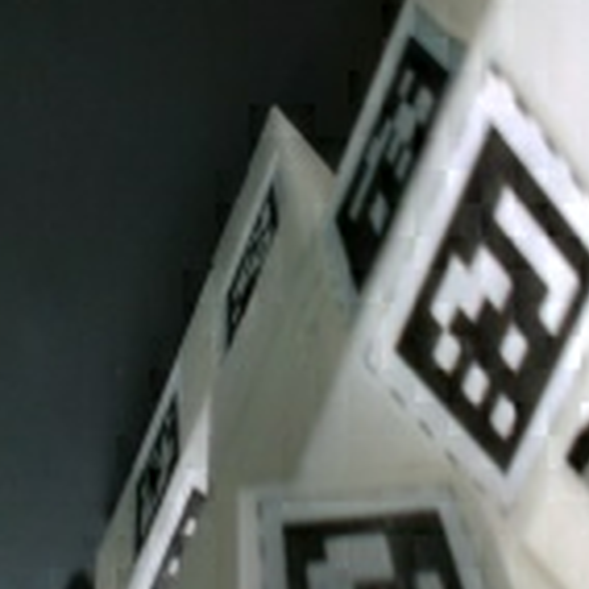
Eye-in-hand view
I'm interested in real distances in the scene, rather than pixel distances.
d(point (391, 271), point (520, 51)): 2.2 cm
sensor-to-point (520, 51) distance: 7.9 cm
camera distance difference point (184, 329) vs point (391, 271): 9.9 cm
depth at point (462, 209): 8.1 cm
point (192, 10) vs point (441, 346) nearer camera: point (441, 346)
point (184, 329) distance from point (192, 10): 4.9 cm
